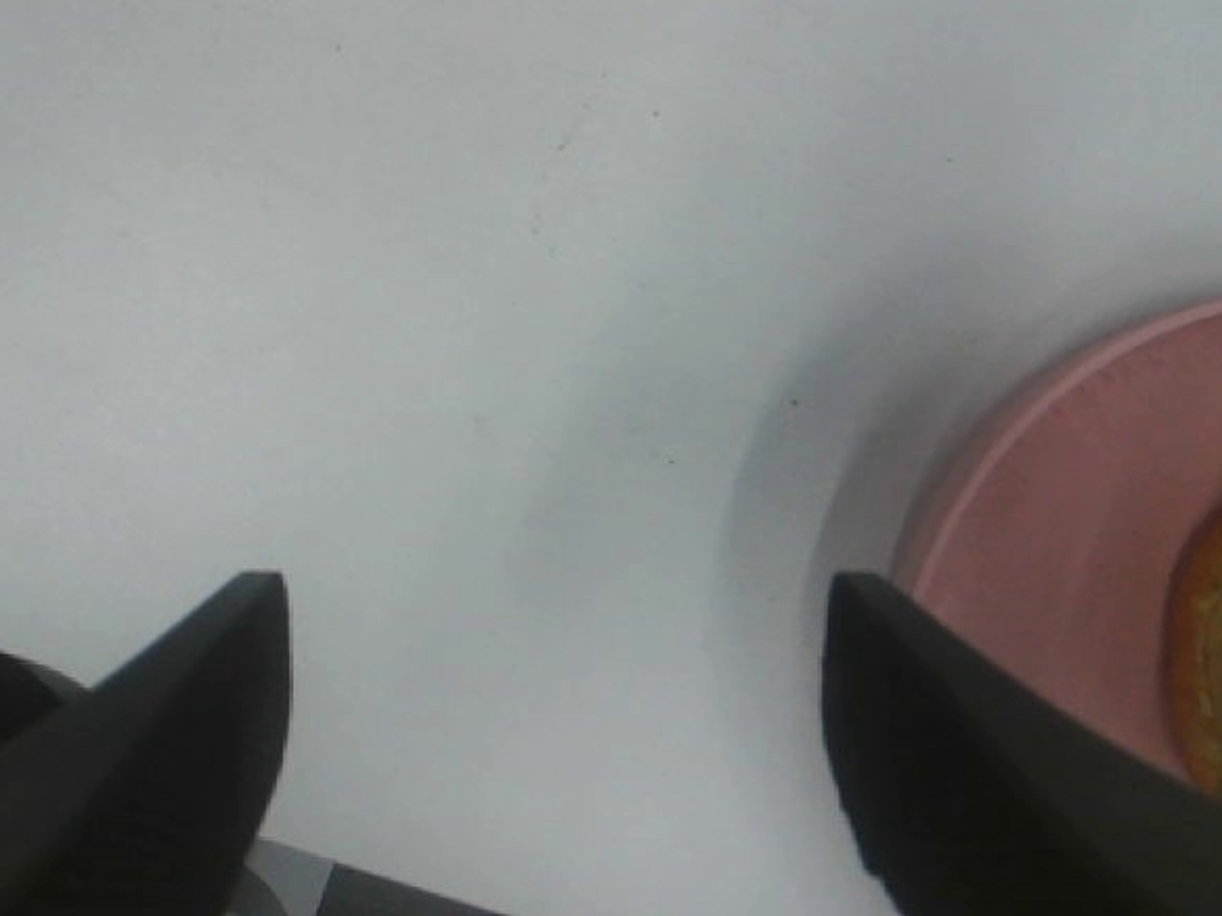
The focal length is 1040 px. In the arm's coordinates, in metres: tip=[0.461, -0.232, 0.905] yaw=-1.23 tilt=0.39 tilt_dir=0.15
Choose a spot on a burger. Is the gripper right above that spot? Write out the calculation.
Burger: pixel (1208, 646)
Spot straight below the gripper: (505, 510)
Offset right in the picture ≈ 0.177 m
Offset up in the picture ≈ -0.033 m
Picture right, in the arm's axes = (cos(yaw), sin(yaw)) = (cos(-1.23), sin(-1.23)) = (0.334, -0.942)
Picture up, in the arm's axes = (-sin(yaw), cos(yaw)) = (0.942, 0.334)
Move = offset right × picture right + offset up × picture up = 0.177 × (0.334, -0.942) + (-0.033) × (0.942, 0.334) = (0.028, -0.178) m
Target = tip + move = (0.461, -0.232) + (0.028, -0.178) = (0.489, -0.410) m
Distance to move = √(0.028² + (-0.178)²) = 0.180 m
Lined up (within 0.02 m)? 0.180 ≥ 0.02, so no
